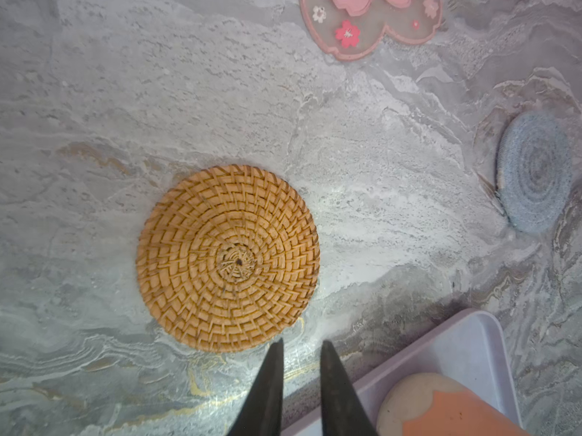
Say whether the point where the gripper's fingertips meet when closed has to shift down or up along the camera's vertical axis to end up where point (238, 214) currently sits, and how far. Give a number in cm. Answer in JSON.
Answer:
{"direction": "up", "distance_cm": 5.1}

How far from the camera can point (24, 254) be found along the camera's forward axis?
0.129 metres

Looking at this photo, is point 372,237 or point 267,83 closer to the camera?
point 267,83

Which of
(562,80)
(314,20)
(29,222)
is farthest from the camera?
(562,80)

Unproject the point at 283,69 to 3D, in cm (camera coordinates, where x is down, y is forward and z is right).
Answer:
(-9.0, 15.8, -0.4)

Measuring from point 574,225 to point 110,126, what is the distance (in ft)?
1.405

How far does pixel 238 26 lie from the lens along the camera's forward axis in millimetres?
149

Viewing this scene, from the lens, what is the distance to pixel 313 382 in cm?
17.7

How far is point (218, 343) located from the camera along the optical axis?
0.152 metres

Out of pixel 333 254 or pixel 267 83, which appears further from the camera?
pixel 333 254

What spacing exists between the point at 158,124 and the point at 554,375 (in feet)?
1.422

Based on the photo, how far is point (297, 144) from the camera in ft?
0.537

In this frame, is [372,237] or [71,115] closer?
[71,115]

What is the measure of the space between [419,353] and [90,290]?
0.232 meters

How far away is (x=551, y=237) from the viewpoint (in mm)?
243

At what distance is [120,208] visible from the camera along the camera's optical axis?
0.139 metres

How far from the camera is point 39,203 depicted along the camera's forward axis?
0.425 feet

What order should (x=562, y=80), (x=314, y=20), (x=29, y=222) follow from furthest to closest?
(x=562, y=80) → (x=314, y=20) → (x=29, y=222)

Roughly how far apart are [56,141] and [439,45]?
26.6 cm

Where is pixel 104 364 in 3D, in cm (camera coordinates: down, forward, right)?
(7.6, 14.2, -10.2)

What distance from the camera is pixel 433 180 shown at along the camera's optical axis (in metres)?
0.195

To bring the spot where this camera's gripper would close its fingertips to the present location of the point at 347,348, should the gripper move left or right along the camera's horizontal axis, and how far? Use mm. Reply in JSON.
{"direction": "right", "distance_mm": 38}

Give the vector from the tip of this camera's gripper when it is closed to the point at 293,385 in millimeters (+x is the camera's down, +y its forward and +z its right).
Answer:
(61, 78, -3)

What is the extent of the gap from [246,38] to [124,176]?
0.344 feet

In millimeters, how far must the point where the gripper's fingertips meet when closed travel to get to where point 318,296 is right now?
80

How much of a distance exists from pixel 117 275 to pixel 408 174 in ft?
0.670

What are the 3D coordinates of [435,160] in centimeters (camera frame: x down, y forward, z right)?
(-4.4, 19.5, 11.9)
